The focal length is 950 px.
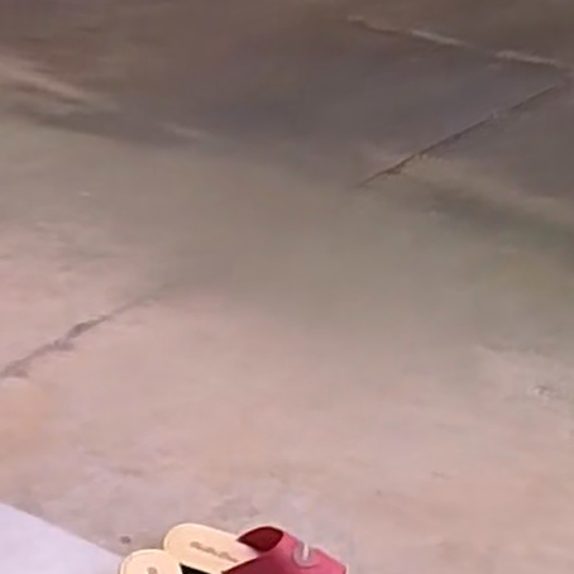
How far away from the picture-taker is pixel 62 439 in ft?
3.874

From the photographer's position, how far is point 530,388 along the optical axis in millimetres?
1349

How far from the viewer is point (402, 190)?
1978 mm

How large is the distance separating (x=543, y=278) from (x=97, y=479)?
871 millimetres

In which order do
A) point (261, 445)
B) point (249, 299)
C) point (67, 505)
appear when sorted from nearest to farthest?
1. point (67, 505)
2. point (261, 445)
3. point (249, 299)

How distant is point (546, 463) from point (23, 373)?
70.6 cm

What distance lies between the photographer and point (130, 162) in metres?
1.910

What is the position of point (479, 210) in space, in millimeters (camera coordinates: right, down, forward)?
(362, -141, 1869)

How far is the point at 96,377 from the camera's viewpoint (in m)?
1.303

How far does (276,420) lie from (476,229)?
0.712 metres

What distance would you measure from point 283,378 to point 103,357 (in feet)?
0.875

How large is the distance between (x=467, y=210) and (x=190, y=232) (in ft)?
1.765

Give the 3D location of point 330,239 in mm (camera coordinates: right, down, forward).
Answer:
(76, -82, 1721)

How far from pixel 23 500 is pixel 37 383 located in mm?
239

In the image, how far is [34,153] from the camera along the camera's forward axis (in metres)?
1.907

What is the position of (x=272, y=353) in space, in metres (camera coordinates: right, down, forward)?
(-0.021, 0.095, 1.363)

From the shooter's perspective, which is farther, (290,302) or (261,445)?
(290,302)

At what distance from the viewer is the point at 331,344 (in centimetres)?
140.6

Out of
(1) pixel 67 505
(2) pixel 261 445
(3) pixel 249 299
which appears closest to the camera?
(1) pixel 67 505

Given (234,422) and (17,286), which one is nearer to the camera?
(234,422)

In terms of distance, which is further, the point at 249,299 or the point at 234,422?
the point at 249,299

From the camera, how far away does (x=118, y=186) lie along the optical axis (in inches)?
72.57

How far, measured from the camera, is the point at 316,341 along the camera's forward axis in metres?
1.407
